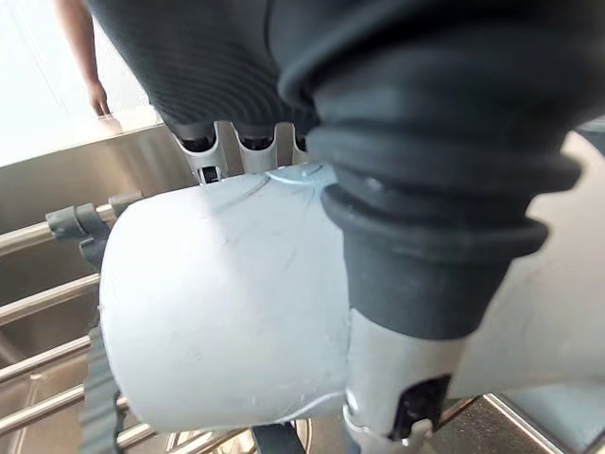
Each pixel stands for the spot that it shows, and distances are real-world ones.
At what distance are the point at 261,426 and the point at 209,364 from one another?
0.034 m

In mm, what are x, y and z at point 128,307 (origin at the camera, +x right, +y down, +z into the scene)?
(-52, 21, 82)

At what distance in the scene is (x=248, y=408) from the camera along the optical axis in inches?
3.37

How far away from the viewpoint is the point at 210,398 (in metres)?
0.083

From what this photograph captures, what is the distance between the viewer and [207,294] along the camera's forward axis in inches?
3.19

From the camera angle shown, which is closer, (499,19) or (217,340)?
(499,19)

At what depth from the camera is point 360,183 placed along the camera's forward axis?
0.187 feet

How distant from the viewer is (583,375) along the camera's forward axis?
3.54 inches

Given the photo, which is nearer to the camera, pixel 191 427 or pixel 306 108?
pixel 306 108

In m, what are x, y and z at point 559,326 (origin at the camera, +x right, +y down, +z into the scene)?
(0.073, 0.027, 0.084)

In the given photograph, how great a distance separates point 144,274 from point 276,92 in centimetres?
6.4

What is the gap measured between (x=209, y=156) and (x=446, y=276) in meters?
0.110

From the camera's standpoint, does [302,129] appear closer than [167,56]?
No

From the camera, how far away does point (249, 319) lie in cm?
8.0

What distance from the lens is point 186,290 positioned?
0.082m

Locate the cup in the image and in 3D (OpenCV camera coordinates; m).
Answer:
(218,304), at (-0.026, 0.019, 0.080)

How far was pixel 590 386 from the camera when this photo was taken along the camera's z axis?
0.146 meters
